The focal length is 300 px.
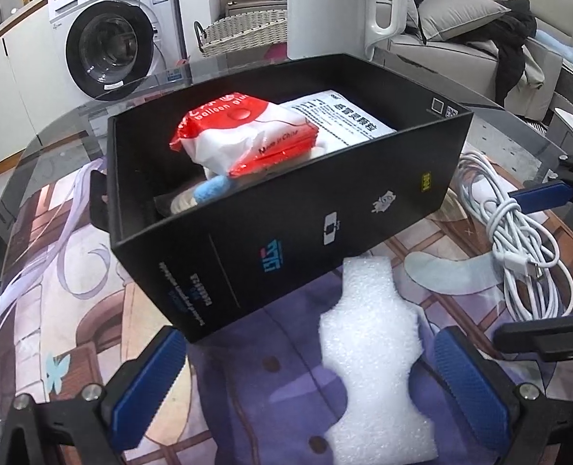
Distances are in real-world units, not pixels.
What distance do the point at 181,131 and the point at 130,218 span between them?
5.8cm

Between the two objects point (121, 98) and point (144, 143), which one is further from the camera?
point (121, 98)

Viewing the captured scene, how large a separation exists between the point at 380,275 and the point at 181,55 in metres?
1.380

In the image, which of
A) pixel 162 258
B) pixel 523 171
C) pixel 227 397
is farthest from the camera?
pixel 523 171

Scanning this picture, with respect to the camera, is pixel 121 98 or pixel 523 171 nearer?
pixel 523 171

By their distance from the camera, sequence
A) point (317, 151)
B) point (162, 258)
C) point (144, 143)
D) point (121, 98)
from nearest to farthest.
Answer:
point (162, 258)
point (317, 151)
point (144, 143)
point (121, 98)

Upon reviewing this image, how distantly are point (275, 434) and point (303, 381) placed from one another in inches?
1.09

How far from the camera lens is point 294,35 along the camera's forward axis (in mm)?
398

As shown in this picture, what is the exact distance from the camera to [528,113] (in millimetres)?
1215

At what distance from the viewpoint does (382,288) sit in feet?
0.403

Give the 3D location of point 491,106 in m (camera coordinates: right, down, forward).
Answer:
(0.294, -0.190, 0.330)

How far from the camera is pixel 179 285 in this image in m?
0.103

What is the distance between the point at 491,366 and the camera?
72mm

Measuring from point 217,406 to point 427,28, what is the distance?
147.8cm

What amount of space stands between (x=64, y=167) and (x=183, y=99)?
0.722 feet

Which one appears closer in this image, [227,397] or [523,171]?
[227,397]

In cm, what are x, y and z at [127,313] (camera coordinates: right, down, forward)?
(-9.1, 4.4, 14.6)

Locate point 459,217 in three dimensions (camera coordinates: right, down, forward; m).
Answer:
(0.117, -0.011, 0.178)

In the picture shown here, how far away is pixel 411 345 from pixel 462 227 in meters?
0.105

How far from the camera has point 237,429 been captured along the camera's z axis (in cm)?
10.5

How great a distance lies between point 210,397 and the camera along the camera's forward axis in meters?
0.116

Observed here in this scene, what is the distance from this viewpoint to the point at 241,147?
12.6 cm

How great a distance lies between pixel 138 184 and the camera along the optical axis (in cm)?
15.1
